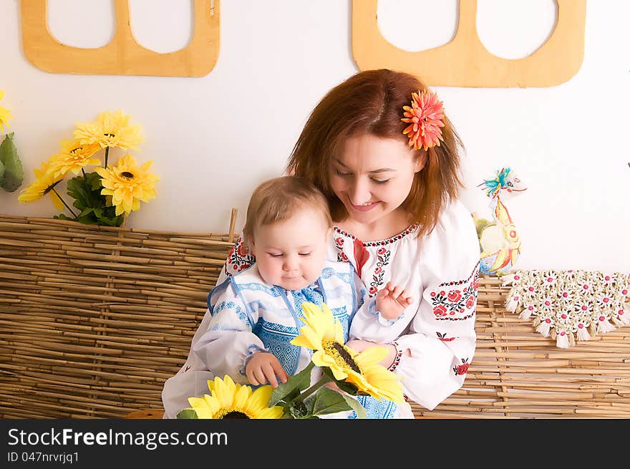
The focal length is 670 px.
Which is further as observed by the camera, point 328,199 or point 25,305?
point 25,305

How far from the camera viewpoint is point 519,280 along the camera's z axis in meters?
1.81

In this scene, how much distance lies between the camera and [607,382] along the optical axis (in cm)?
186

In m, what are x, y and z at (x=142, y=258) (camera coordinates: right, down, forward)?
(-0.49, 0.07, 1.91)

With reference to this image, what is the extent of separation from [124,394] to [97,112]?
2.70ft

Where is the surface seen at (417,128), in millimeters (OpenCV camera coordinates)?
(182, -188, 1180)

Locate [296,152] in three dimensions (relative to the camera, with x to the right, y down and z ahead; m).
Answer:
(-0.04, -0.16, 1.30)

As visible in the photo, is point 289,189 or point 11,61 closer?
point 289,189

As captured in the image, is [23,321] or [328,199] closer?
[328,199]

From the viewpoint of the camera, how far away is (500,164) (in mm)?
1839

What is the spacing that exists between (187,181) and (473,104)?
2.73 feet

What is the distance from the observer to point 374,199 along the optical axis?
124 cm

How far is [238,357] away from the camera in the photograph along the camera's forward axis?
3.64 feet

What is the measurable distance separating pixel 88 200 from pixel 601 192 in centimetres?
145

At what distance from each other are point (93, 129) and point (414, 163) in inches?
39.0

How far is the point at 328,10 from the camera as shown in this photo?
1814 mm

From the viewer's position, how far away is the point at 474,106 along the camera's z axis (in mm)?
1822

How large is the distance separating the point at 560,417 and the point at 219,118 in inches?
50.6

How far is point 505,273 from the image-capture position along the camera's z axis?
181cm

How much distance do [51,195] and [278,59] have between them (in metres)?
0.78

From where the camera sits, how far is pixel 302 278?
1178mm
